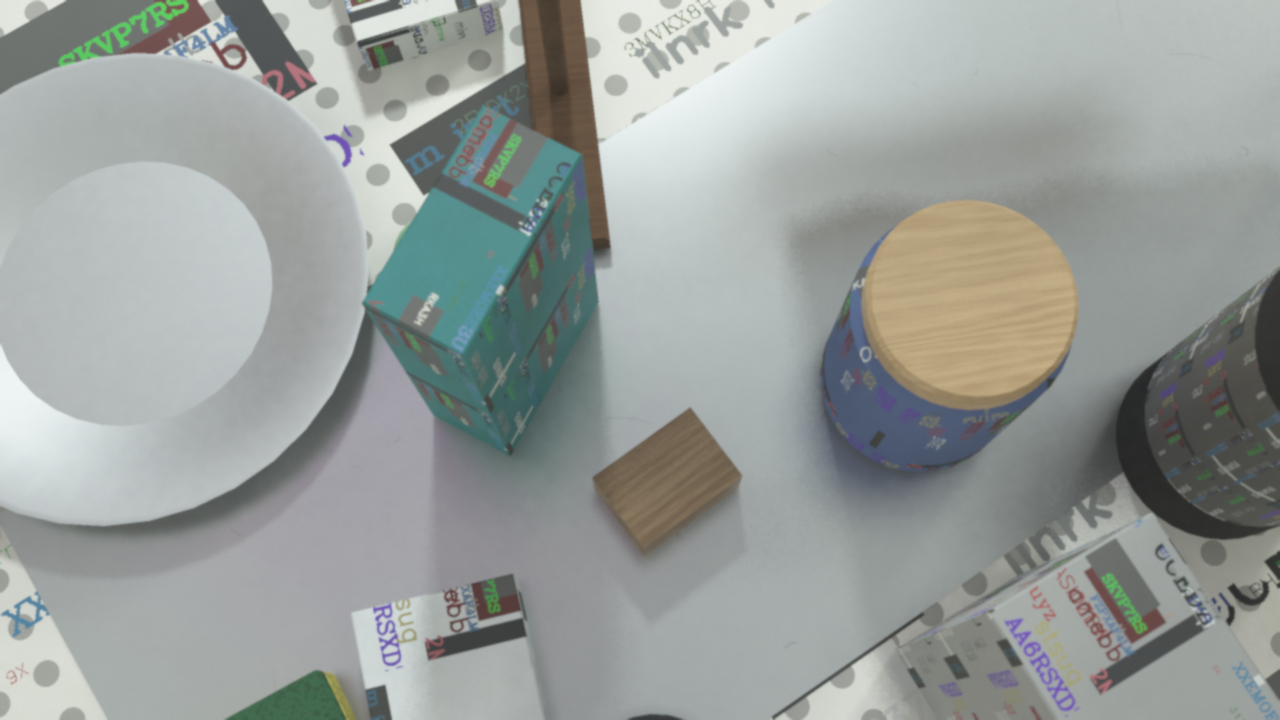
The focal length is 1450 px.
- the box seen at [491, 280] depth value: 0.492 metres
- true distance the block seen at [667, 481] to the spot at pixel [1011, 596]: 0.188 metres
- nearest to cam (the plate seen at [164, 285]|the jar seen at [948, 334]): the jar
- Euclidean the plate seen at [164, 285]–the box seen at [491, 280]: 0.246 metres
